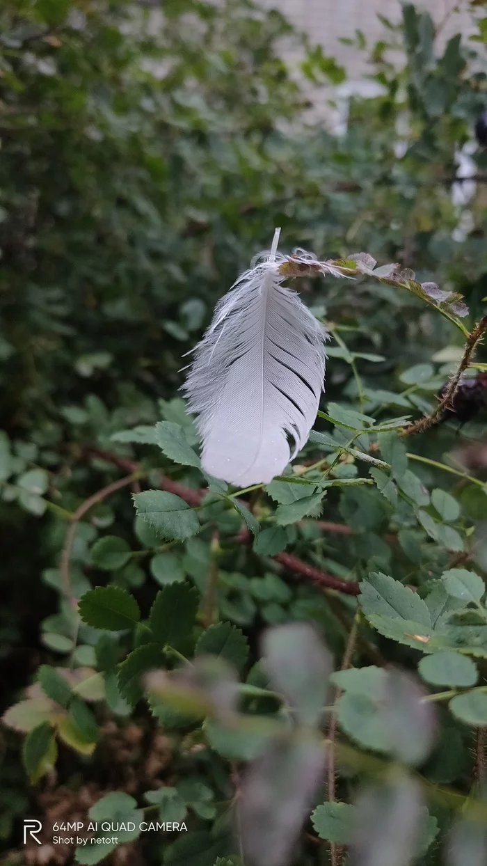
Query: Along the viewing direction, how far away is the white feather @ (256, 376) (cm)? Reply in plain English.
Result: The camera is separated from the white feather @ (256, 376) by 22.2 centimeters.
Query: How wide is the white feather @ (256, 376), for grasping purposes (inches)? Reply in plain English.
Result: The width across the white feather @ (256, 376) works out to 1.6 inches.
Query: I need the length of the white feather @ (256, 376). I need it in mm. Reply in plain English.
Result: In the real world, the longest dimension of the white feather @ (256, 376) is about 80 millimeters.
